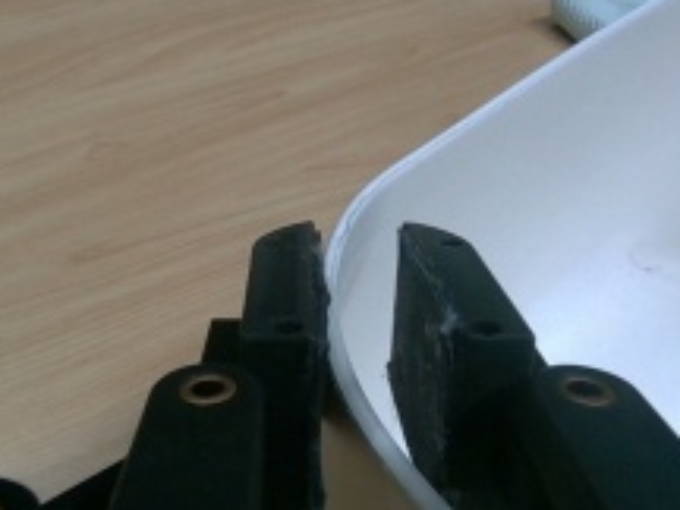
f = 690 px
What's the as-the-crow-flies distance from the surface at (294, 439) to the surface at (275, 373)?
Estimated: 0.8 centimetres.
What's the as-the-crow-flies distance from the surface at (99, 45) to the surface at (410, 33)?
Estimated: 18.8 centimetres.
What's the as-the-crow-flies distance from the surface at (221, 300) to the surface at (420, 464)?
Estimated: 18.7 centimetres.
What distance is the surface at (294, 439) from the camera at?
7.9 centimetres.
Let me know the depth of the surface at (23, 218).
I'd estimate 28.0 centimetres.
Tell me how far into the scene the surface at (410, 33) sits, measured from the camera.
Close to 43.0 centimetres.
